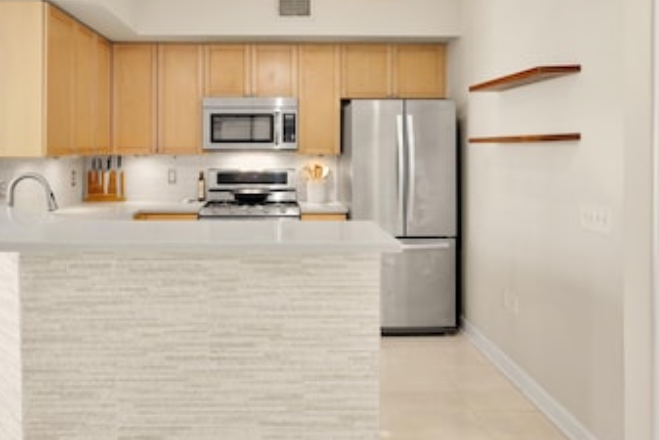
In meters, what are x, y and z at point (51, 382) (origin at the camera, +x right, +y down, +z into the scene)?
(-0.87, 0.50, 2.12)

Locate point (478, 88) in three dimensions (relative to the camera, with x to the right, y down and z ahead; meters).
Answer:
(0.89, -0.80, 4.08)

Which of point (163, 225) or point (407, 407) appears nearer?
point (163, 225)

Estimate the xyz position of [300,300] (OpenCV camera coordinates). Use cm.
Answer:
(-9, 24, 214)

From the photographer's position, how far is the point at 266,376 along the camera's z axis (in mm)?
2164

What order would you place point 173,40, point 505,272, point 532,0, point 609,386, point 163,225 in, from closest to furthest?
point 163,225 → point 609,386 → point 532,0 → point 505,272 → point 173,40

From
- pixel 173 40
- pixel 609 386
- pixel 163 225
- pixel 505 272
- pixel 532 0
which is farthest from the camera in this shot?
pixel 173 40

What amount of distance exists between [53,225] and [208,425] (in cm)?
81

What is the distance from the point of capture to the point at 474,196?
190 inches

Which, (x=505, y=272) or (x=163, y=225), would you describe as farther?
(x=505, y=272)

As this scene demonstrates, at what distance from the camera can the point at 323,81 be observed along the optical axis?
517cm

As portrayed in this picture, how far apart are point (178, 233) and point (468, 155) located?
10.7ft

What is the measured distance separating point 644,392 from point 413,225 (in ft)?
7.50

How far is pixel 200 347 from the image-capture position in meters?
2.14

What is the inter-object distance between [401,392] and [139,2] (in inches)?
125

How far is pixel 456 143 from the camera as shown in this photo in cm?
499

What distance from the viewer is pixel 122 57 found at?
16.6 feet

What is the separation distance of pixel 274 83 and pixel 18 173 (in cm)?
201

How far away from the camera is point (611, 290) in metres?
2.89

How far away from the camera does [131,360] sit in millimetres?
2131

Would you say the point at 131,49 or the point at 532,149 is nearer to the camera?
the point at 532,149

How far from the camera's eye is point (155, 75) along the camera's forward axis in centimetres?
509

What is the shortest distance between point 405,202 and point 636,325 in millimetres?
2272
